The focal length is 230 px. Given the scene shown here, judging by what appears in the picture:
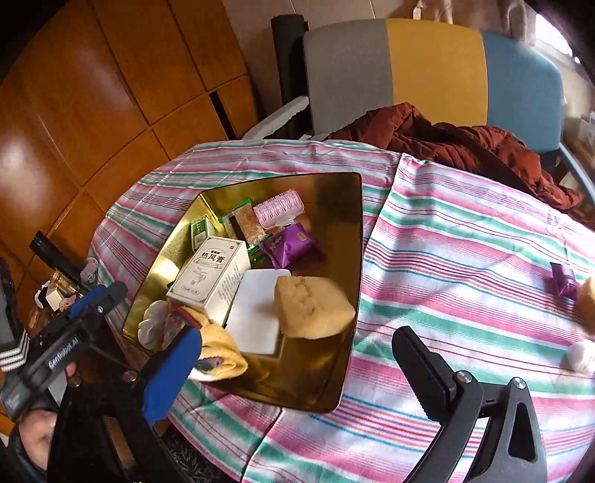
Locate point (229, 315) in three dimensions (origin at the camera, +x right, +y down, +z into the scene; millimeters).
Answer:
(-72, 59, 234)

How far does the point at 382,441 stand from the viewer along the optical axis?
0.14 meters

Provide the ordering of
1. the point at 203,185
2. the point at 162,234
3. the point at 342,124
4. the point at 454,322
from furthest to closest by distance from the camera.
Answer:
the point at 342,124
the point at 203,185
the point at 162,234
the point at 454,322

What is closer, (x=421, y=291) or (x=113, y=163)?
(x=421, y=291)

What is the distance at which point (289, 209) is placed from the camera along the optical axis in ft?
1.02

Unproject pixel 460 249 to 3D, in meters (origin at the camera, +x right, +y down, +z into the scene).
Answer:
(0.205, -0.014, 0.232)

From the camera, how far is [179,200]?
19.44 inches

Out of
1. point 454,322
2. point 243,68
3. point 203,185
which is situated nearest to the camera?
point 454,322

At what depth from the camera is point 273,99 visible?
1172 millimetres

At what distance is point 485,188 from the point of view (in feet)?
0.92

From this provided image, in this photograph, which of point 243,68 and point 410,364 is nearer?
point 410,364

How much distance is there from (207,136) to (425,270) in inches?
46.78

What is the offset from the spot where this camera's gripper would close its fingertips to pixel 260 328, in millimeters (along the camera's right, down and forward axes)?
(-36, 31, 88)

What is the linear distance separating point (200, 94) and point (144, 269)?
3.305ft

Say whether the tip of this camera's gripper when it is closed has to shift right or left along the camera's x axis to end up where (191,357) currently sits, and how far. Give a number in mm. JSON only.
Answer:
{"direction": "left", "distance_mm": 52}

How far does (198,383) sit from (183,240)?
225 millimetres

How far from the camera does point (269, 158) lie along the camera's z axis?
0.48 metres

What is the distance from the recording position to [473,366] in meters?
0.16

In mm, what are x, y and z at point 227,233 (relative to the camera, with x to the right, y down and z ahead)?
(-112, -44, 361)

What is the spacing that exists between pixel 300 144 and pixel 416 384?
1.708ft

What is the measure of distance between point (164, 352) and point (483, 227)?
1.217 ft

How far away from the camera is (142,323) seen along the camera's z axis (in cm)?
24.0

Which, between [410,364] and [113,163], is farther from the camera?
[113,163]

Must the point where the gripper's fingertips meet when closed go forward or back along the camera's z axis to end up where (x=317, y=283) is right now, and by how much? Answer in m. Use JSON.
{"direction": "forward", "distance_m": 0.075}

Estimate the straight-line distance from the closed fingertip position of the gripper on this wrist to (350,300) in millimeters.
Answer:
81

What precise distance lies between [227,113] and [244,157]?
31.16 inches

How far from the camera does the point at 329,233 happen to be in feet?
0.98
